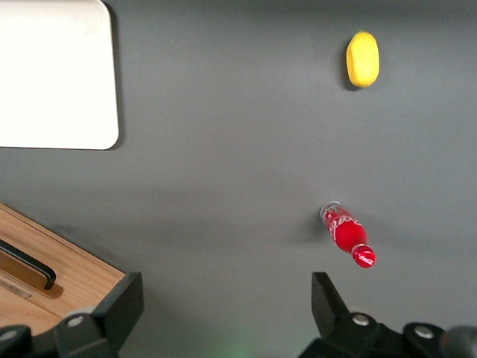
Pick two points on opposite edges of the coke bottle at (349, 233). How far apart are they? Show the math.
True size ≈ 5.0 cm
Edges: (337, 246), (360, 223)
Apparent size = √((360 - 337)² + (246 - 223)²) = 33 px
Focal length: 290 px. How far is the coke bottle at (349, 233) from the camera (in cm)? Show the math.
Distance from the camera = focal length · true size / apparent size = 290 · 5.0 / 33 = 43.9 cm
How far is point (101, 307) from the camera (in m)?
0.108
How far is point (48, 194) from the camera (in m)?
0.576
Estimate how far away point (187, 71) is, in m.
0.515
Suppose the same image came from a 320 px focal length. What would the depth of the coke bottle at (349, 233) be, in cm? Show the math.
Distance from the camera = focal length · true size / apparent size = 320 · 5.0 / 33 = 48.5 cm
